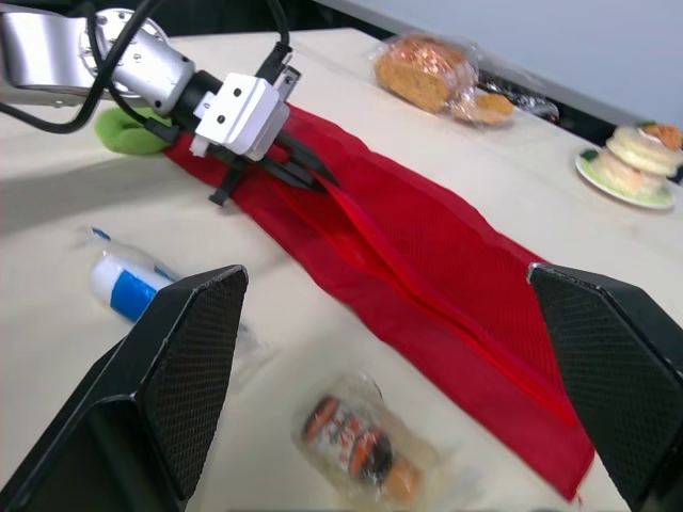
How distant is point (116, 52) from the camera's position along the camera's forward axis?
0.820ft

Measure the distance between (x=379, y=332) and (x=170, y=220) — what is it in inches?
7.45

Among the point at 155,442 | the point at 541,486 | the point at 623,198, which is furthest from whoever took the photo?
the point at 623,198

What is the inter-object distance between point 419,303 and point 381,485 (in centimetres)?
13.4

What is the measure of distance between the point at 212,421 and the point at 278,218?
277 mm

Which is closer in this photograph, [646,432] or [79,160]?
[646,432]

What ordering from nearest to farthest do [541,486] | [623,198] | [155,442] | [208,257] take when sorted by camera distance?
[155,442], [541,486], [208,257], [623,198]

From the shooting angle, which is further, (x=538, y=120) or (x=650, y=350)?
(x=538, y=120)

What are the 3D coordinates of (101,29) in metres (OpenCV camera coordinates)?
(-0.151, -0.143, 0.259)

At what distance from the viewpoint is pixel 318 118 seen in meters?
0.48

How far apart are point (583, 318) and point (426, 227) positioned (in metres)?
0.29

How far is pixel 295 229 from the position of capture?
0.34 m

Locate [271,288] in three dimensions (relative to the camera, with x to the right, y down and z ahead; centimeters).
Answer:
(-5.1, 2.3, 30.1)

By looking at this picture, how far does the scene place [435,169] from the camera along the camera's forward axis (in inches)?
19.30

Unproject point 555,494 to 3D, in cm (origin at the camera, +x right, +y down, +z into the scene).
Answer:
(11.5, 12.8, 22.3)

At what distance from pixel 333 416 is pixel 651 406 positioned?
0.594 ft

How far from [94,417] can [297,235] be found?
11.28 inches

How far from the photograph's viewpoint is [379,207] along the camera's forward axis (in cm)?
37.4

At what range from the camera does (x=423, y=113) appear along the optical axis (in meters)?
0.61

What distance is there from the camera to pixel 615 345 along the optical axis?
0.230ft

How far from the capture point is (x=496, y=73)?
69.0 centimetres

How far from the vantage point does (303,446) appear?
21.8 centimetres

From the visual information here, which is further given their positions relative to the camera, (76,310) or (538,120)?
(538,120)
